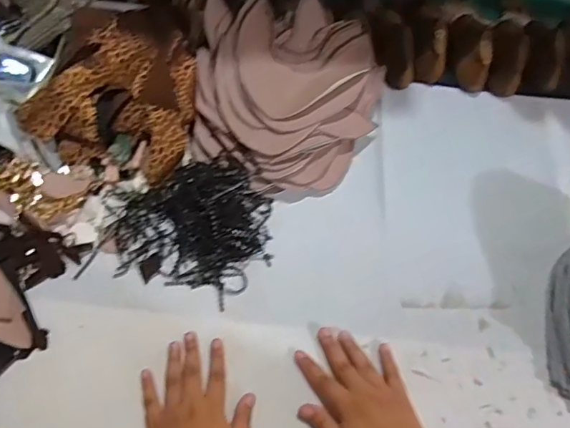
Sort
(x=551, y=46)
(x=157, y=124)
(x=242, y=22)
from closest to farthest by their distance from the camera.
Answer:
(x=157, y=124)
(x=242, y=22)
(x=551, y=46)

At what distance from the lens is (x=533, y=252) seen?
24.16 inches

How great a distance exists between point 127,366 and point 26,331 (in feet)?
0.351

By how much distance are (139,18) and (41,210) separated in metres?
0.267

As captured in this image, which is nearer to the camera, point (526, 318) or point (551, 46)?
point (526, 318)

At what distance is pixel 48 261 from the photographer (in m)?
0.515

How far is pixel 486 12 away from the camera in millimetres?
1063

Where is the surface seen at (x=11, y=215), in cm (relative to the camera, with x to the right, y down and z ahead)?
(-29.4, 0.2, 51.2)

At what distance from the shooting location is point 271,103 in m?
0.600

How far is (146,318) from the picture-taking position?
0.520 metres

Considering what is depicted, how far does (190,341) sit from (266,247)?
0.136 meters

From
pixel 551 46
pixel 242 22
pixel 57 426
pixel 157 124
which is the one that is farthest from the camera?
pixel 551 46

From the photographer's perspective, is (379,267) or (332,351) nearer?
(332,351)

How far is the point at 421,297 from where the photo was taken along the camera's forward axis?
56.8 centimetres

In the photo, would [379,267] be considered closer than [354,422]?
No

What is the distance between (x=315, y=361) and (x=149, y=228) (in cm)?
23.4

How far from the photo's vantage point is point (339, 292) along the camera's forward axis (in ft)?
1.839

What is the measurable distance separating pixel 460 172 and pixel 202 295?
1.176 ft

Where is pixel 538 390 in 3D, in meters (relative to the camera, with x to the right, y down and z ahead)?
(0.256, 0.181, 0.538)

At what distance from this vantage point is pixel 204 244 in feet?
1.792

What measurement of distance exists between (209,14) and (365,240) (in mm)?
345

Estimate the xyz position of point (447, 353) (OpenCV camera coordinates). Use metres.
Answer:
(0.167, 0.146, 0.539)

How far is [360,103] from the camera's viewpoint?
2.125 feet
